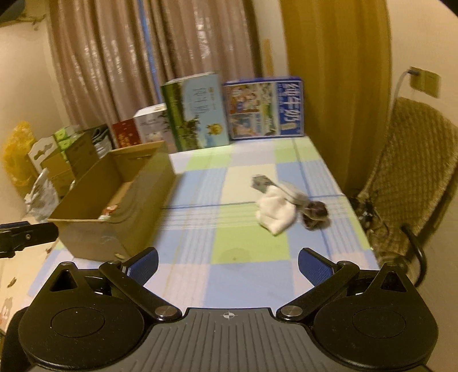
Which of the soft white cloth seen at (275, 215) or the box seen at (140, 197) would be the wrong answer to 'which is bigger in real life?'
Options: the soft white cloth | the box
the soft white cloth

If the box seen at (140, 197) were knocked straight sideways toward the closer of the photo's left and right edges, which edge would it head for, right or left?
Options: left | right
left

